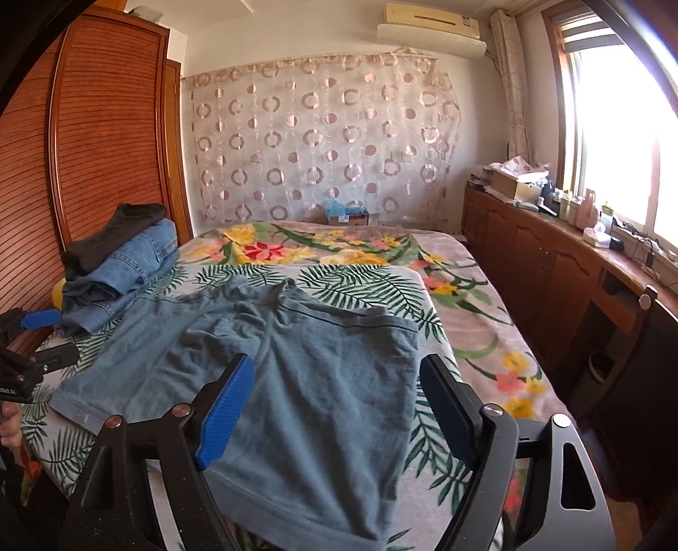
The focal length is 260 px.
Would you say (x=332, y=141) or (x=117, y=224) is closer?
(x=117, y=224)

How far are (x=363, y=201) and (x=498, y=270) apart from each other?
1.09 m

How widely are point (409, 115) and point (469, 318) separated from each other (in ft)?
5.52

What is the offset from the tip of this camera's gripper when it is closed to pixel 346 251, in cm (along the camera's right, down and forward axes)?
(3.6, -19.2, 93.3)

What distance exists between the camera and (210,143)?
1711 millimetres

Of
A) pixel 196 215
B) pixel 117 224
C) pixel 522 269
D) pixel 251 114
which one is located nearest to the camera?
pixel 117 224

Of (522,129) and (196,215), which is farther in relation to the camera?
(196,215)

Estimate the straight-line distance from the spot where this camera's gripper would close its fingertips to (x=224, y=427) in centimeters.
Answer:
6.7

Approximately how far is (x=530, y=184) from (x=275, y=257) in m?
1.46

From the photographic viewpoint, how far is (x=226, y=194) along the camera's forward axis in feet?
6.27

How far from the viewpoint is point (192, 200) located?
193.3 centimetres

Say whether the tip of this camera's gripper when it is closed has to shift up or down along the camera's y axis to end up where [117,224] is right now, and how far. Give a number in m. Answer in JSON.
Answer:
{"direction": "up", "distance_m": 0.142}

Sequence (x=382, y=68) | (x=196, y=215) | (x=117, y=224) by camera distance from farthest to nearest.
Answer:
(x=196, y=215) > (x=382, y=68) > (x=117, y=224)

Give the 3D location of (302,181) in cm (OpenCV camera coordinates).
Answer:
(-26.1, -82.1, 185.8)

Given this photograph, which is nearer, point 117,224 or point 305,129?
point 117,224

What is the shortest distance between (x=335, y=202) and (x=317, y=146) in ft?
1.50

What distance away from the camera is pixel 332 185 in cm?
186.8

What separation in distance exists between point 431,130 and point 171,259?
1.93 metres

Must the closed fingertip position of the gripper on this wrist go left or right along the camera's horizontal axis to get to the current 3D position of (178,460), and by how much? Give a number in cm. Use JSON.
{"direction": "left", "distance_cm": 4.2}

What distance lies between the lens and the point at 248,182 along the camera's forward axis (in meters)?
1.87

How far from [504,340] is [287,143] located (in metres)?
1.88

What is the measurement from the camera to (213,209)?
1.97 meters

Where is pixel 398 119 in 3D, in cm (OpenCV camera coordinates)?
(44.3, -124.2, 159.3)

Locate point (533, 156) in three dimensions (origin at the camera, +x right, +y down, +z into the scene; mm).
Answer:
(1402, -952, 1302)

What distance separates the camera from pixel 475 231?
69.14 inches

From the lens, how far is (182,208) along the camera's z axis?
1933 mm

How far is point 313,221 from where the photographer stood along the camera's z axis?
1.99m
